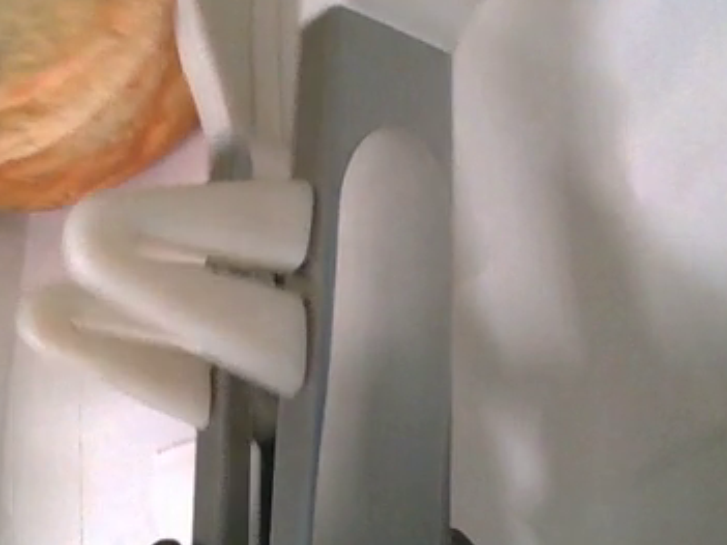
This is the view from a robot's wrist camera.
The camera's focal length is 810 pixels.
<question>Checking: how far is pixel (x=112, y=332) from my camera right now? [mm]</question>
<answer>81</answer>
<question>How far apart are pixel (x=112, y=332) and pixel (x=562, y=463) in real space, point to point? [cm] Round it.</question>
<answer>11</answer>
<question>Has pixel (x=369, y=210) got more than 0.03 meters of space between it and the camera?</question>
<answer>yes</answer>
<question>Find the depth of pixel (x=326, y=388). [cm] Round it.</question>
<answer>8</answer>
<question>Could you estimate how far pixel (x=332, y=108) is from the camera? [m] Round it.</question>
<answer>0.08</answer>
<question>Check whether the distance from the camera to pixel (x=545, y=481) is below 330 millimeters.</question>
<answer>yes</answer>
